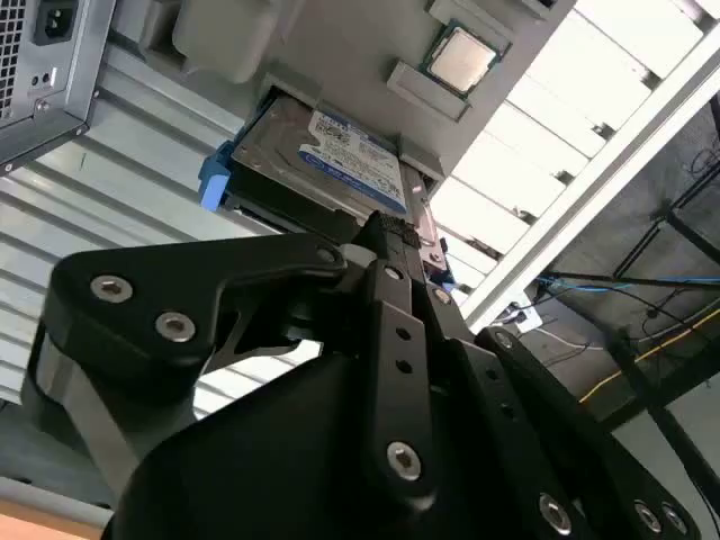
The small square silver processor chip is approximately 0.036 metres in width.
